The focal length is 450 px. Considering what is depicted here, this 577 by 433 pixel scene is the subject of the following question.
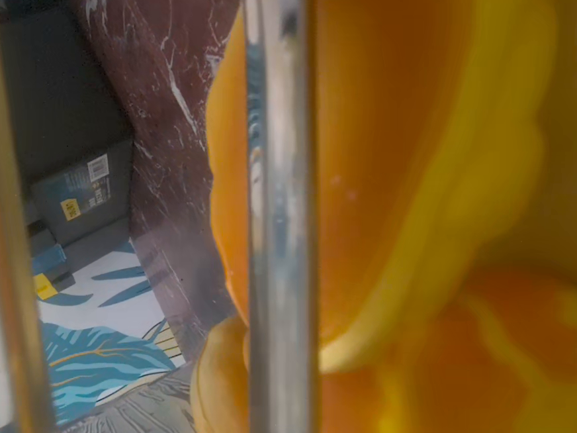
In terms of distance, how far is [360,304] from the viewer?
0.081 metres

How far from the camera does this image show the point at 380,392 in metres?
0.099

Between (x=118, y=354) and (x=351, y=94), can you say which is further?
(x=118, y=354)

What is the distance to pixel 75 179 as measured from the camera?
14.57 inches

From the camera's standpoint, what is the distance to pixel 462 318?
0.320 feet

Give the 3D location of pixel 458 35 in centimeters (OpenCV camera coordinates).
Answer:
(2.1, -2.2, 6.8)

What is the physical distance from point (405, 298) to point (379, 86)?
3.3 centimetres

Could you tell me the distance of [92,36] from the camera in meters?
0.374

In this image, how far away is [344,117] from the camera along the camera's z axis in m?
0.081

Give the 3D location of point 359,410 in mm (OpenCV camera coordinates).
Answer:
(14, 40, 102)

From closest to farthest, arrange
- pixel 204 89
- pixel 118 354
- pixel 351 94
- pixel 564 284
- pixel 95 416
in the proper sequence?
pixel 351 94, pixel 564 284, pixel 95 416, pixel 204 89, pixel 118 354

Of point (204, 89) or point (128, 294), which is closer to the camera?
point (204, 89)

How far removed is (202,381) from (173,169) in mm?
217

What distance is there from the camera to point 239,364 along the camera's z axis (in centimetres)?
14.9

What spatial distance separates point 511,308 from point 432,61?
52 mm

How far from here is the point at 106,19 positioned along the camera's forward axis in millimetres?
321

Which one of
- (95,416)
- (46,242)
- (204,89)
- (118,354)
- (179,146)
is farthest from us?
(118,354)

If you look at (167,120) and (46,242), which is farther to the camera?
(46,242)

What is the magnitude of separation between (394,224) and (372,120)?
1.6 cm

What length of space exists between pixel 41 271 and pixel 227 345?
42.4 centimetres

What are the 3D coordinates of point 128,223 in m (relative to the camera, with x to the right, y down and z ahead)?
(-0.222, 0.009, 0.587)

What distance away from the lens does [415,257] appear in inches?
3.01

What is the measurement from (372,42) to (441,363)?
0.187 feet
